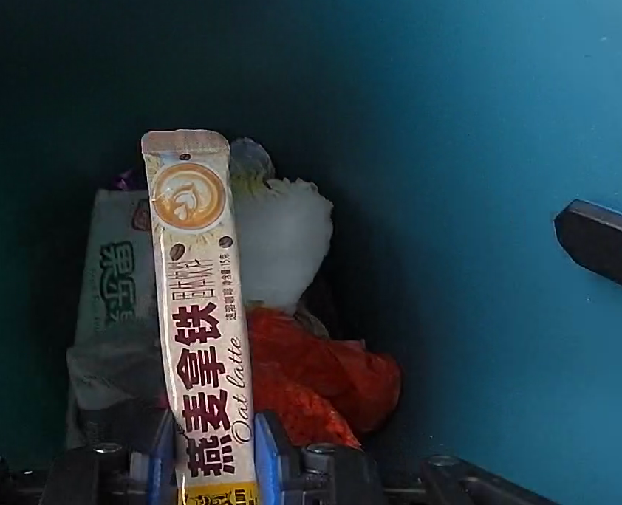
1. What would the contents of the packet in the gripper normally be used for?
They are normally mixed with water to make an instant latte drink.
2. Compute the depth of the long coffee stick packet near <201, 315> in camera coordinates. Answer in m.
0.147 m.
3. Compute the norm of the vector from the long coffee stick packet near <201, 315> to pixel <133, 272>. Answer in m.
0.178 m.
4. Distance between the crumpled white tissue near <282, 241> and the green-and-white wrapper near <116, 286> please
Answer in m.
0.099 m.
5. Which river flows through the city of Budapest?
The Danube flows through Budapest.
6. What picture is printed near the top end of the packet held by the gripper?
A cup of coffee with latte art
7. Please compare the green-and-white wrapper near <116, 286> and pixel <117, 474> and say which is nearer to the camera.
Pixel <117, 474>.
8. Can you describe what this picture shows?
A gripper holds a long oat latte packet above a teal container with a white crumpled item, a red-orange wrapper and other bits of packaging inside.
